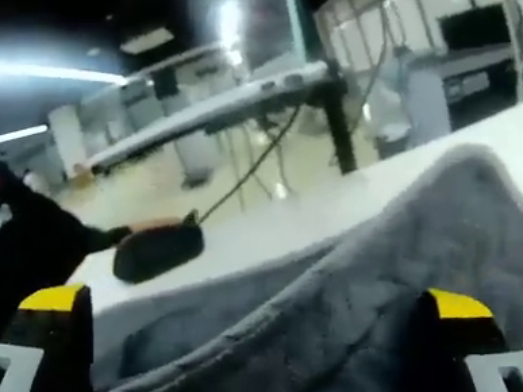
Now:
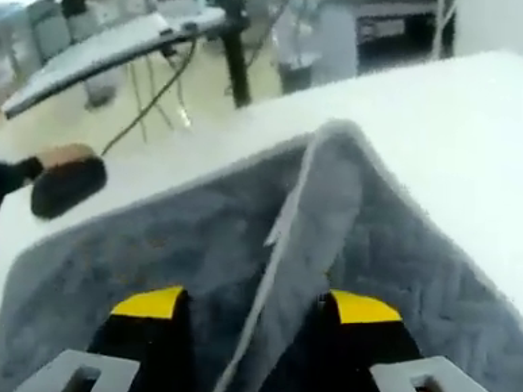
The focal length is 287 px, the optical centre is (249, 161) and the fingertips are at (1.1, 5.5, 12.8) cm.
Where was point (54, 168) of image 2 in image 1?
[143, 231]
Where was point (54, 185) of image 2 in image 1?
[142, 248]
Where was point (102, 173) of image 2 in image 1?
[198, 241]
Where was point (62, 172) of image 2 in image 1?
[152, 235]
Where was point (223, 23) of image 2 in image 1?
[325, 78]
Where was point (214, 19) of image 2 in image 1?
[316, 72]
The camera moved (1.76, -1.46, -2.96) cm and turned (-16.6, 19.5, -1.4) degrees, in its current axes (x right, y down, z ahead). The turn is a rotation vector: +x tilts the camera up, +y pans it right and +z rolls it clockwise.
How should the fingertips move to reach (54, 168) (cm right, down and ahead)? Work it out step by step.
Match in image 1: (143, 231)
Lens distortion: too large to triangulate
Estimated depth ≈ 25.4 cm
Right of the camera ≈ -20.8 cm
Down from the camera ≈ 0.7 cm
Offset = (right, down, depth) − fingertips = (-20.8, 0.7, 25.4) − (1.1, 5.5, 12.8) = (-21.9, -4.8, 12.6) cm
Would the fingertips close on that exact spot? no
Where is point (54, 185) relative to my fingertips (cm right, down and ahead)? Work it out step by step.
Match in image 1: (142, 248)
Lens distortion: too large to triangulate
Estimated depth ≈ 23.8 cm
Right of the camera ≈ -19.5 cm
Down from the camera ≈ 2.4 cm
Offset = (right, down, depth) − fingertips = (-19.5, 2.4, 23.8) − (1.1, 5.5, 12.8) = (-20.6, -3.1, 11.0) cm
Would the fingertips close on that exact spot? no
